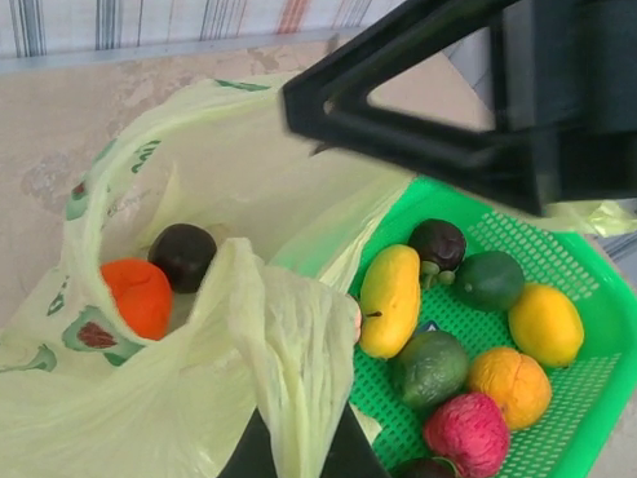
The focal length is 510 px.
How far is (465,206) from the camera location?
0.585 metres

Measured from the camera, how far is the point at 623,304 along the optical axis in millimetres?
527

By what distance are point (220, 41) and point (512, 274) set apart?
0.470m

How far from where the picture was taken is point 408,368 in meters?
0.447

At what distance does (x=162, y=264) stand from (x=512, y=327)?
37.3cm

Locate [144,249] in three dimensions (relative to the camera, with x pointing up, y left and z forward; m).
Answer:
(-0.010, 0.161, 0.459)

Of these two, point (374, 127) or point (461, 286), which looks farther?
point (461, 286)

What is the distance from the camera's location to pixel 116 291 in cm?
36.6

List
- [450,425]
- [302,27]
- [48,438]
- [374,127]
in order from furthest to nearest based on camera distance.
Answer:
[302,27] → [450,425] → [48,438] → [374,127]

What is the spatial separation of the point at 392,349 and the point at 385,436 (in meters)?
0.075

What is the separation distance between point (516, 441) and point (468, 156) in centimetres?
41.9

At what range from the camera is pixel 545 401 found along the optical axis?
0.467m

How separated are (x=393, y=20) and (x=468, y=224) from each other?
19.75 inches

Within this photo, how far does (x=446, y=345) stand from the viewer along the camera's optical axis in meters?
0.458

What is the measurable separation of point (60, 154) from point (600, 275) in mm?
564

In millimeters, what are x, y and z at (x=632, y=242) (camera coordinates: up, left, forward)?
(-4, -450, 741)

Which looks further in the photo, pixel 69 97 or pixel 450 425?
pixel 69 97

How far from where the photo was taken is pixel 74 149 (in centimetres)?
48.4

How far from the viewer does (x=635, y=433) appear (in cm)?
57.0

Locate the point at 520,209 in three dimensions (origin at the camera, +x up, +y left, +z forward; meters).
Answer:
(0.007, -0.047, 0.121)

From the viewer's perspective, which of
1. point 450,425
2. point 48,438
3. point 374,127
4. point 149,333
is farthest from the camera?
point 450,425

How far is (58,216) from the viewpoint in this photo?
44.5 cm

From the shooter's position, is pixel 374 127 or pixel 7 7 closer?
pixel 374 127
